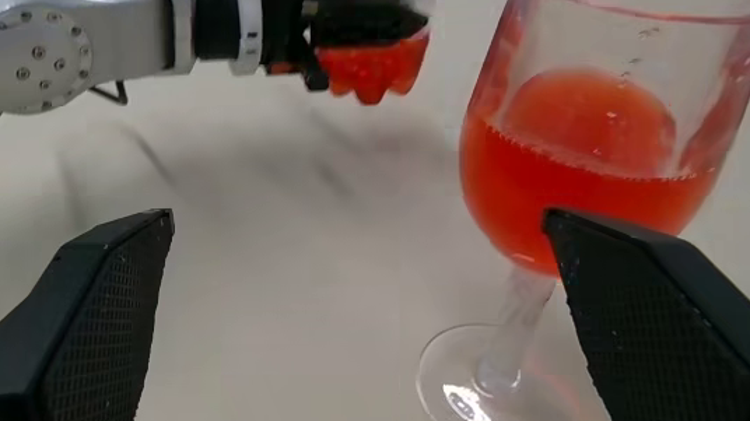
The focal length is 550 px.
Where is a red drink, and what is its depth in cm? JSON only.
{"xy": [570, 188], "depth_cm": 15.2}
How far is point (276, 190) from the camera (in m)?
0.35
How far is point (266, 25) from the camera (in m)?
0.30
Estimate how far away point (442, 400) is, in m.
0.24
